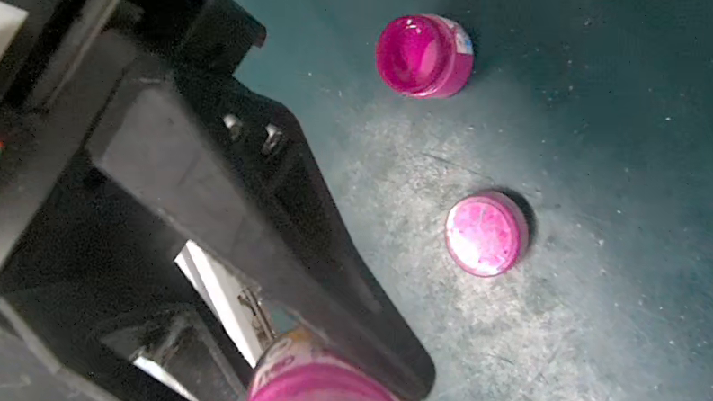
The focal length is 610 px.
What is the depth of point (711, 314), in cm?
21.8
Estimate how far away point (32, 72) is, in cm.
11.6
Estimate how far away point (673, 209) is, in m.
0.223
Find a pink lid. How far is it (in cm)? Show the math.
Location: (484, 225)
Edges: (456, 262), (515, 204)
Size in the image = sqrt((515 - 456)^2 + (262 - 204)^2) = 83 px
Actual size: about 3.4 cm
Distance = focal length * actual size / size in the image = 610 * 3.4 / 83 = 25.0 cm
